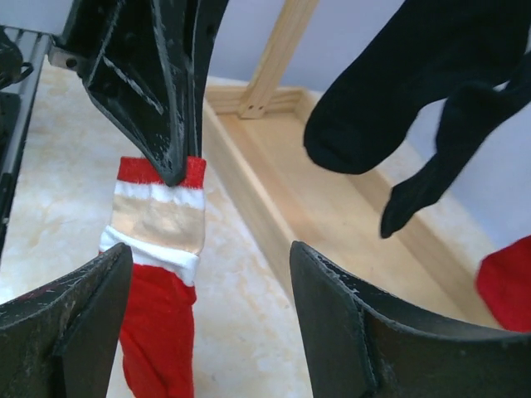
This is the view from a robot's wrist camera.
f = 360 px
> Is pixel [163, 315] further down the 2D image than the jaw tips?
Yes.
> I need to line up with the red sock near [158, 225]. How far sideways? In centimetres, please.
Around 2.8 centimetres left.
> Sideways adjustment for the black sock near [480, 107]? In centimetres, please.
My estimate is 14.5 centimetres right.
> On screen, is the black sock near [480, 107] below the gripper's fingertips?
No.
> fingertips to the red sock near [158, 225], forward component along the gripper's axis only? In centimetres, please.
2.7 centimetres or so.
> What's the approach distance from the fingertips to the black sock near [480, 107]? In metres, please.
The black sock near [480, 107] is 0.082 metres ahead.
